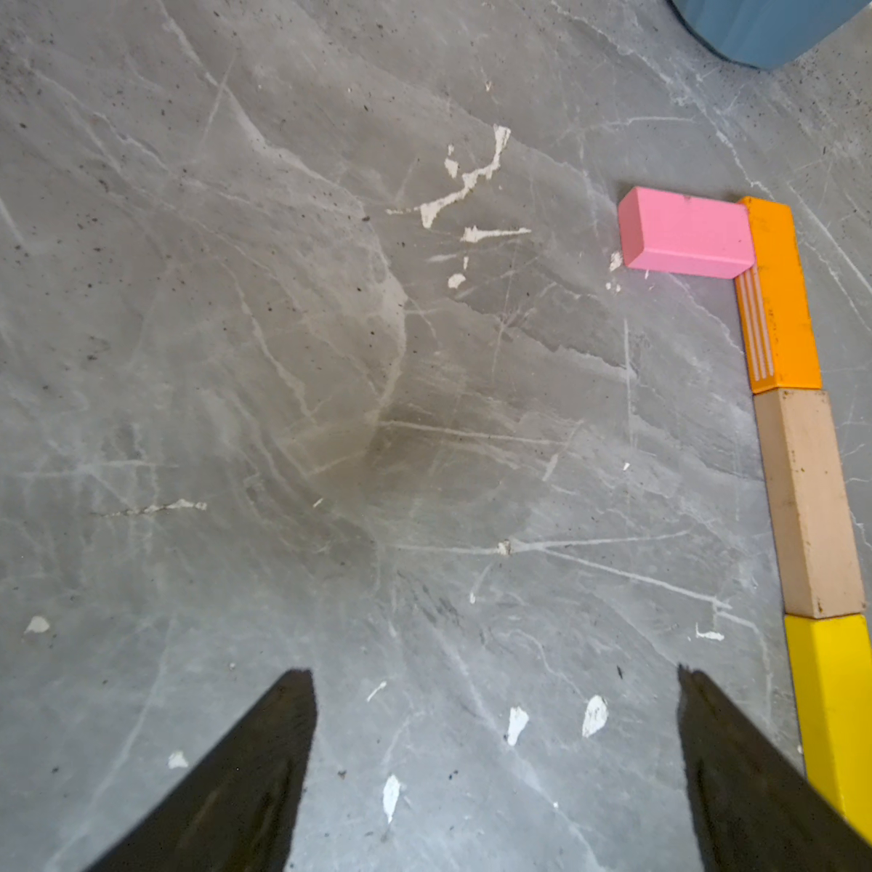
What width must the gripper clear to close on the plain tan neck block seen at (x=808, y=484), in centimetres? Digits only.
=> 3.3
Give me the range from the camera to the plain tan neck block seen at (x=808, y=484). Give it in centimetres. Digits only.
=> 20.5
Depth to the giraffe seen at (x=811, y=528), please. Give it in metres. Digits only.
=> 0.201
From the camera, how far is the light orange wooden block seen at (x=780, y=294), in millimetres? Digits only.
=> 222
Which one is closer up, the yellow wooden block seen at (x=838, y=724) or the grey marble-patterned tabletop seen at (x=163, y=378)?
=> grey marble-patterned tabletop
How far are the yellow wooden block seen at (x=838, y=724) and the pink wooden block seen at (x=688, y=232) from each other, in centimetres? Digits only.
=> 19.3
